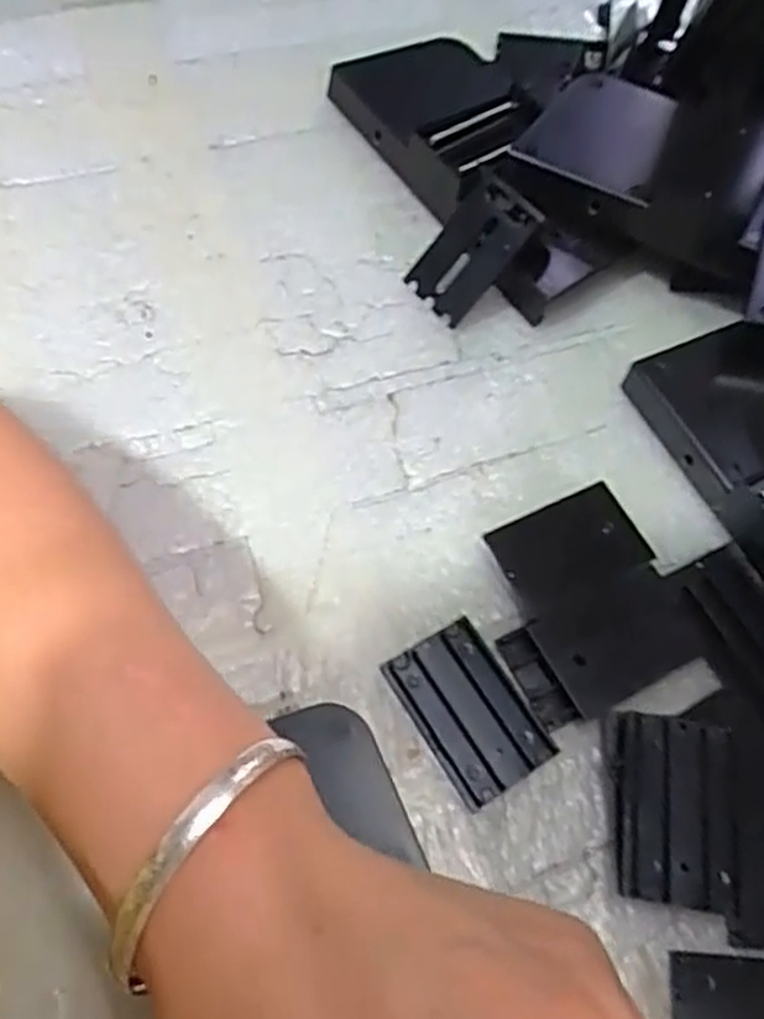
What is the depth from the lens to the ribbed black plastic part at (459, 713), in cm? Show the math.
Edges: (421, 640), (516, 784)
Physical size parallel to the image plane: about 5.7 cm
Size in pixels = sqrt((516 - 421)^2 + (784 - 640)^2) = 173 px
Focal length: about 820 px
Depth = focal length * physical size / size in pixels = 820 * 5.7 / 173 = 27.0 cm
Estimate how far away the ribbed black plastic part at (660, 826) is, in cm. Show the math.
Edges: (670, 716), (673, 905)
Physical size parallel to the image plane: about 5.9 cm
Size in pixels = sqrt((673 - 670)^2 + (905 - 716)^2) = 189 px
Depth = focal length * physical size / size in pixels = 820 * 5.9 / 189 = 25.6 cm
